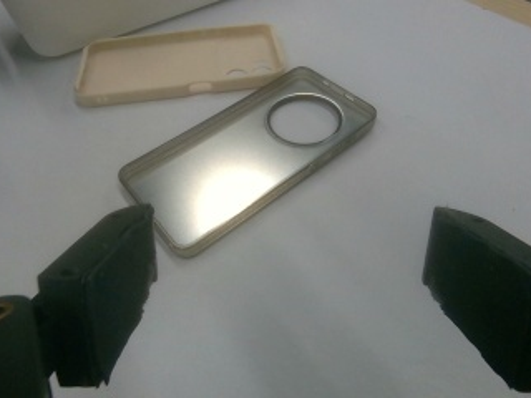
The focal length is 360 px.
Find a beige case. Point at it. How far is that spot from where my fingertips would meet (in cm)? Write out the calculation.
Where the fingertips would meet: pixel (285, 220), depth ≈ 11.2 cm
Beige case: pixel (180, 63), depth ≈ 30.7 cm
Forward = object depth - fingertip depth = 30.7 - 11.2 = 19.5 cm
Right of the fingertips ≈ -7.4 cm
Down from the fingertips ≈ -12.2 cm
Distance = √(forward² + right² + down²) = √(19.5² + (-7.4)² + (-12.2)²) = 24.2 cm
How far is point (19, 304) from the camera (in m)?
0.064
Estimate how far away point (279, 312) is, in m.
0.181
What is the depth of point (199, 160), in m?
0.242
